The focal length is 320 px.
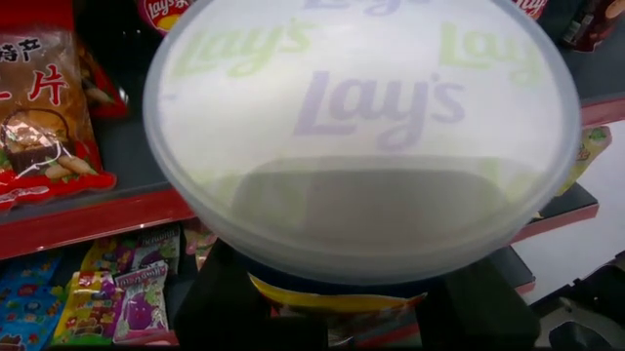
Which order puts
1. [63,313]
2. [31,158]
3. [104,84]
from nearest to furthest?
[31,158] → [104,84] → [63,313]

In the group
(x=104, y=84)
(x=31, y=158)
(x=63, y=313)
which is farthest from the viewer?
(x=63, y=313)

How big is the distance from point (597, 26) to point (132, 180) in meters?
0.800

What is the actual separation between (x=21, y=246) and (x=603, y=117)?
2.548 ft

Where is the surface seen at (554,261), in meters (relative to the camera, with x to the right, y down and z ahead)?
(0.947, 0.319, 1.242)

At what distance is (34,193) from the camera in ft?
1.106

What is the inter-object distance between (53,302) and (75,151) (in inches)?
20.19

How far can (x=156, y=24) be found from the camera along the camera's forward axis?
42.7 cm

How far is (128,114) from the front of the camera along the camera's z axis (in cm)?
46.2

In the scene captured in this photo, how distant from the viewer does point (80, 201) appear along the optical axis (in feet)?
1.121

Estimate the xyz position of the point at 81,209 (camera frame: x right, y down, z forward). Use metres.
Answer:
(-0.247, 0.031, 0.339)

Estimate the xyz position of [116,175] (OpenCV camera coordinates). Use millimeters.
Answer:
(-226, -6, 366)

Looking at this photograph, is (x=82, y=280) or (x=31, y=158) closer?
(x=31, y=158)

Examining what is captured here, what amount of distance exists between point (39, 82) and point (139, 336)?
492mm

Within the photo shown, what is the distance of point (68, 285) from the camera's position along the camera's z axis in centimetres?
68.5

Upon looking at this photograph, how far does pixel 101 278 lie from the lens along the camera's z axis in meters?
0.693

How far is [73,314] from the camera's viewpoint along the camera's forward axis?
644mm

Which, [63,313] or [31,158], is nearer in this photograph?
[31,158]

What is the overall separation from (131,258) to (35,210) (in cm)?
44.6

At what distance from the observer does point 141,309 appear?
64.4 cm

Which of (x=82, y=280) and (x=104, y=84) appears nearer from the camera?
(x=104, y=84)

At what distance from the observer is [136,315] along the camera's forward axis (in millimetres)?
639

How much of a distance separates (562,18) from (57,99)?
862 mm
